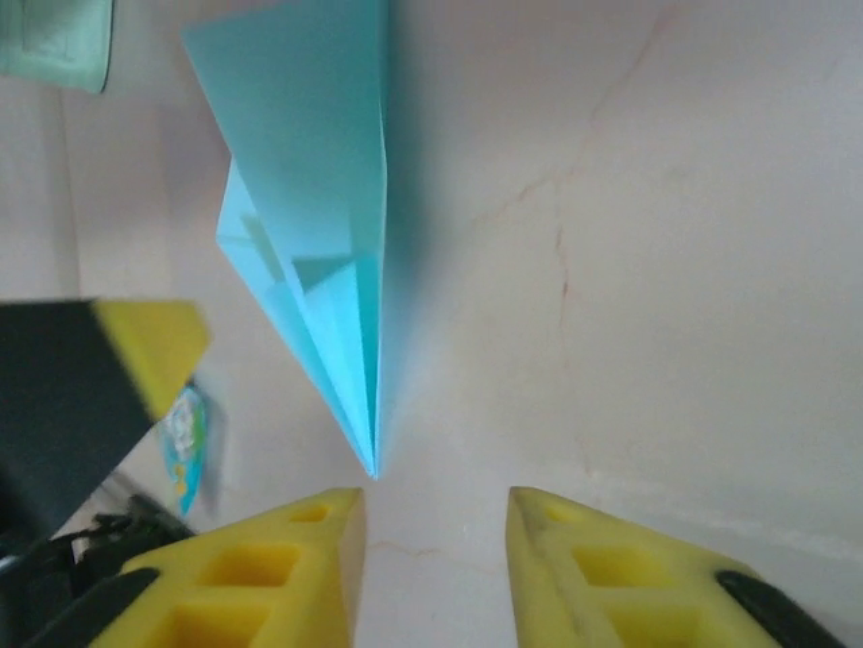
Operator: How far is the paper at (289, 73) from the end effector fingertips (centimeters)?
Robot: 17.5 cm
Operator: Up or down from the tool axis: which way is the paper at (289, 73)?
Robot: up
